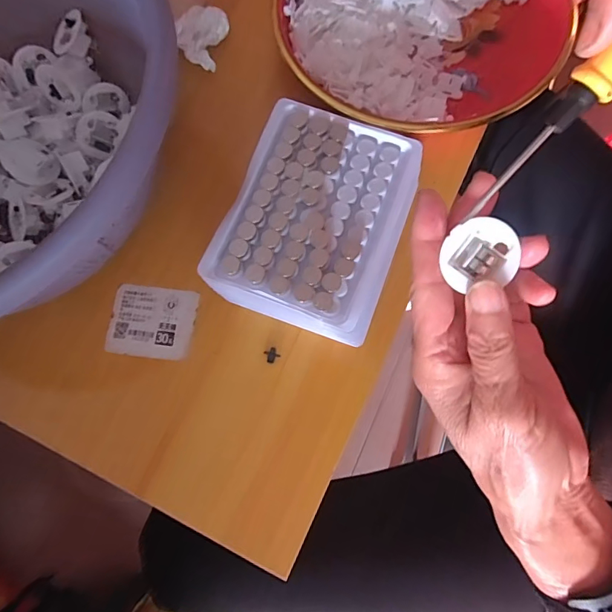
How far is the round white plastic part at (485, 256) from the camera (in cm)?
19.8
